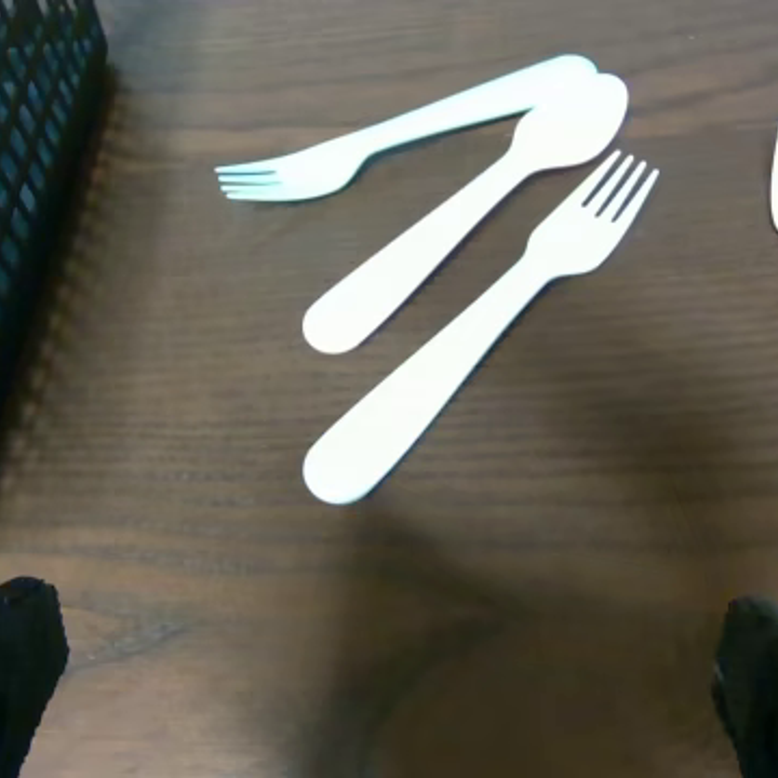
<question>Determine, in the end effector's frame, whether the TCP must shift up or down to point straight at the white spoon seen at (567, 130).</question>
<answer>Move up.</answer>
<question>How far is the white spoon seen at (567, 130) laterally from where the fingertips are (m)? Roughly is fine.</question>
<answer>About 0.07 m to the right, I think.</answer>
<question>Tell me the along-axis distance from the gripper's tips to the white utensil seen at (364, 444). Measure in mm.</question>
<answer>116 mm in the pointing direction.</answer>
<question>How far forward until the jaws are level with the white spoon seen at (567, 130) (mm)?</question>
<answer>That'd be 221 mm.</answer>
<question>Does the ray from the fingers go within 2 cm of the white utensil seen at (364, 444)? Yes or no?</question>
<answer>No</answer>
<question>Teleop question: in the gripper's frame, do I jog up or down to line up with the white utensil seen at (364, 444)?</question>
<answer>The gripper should go down.</answer>
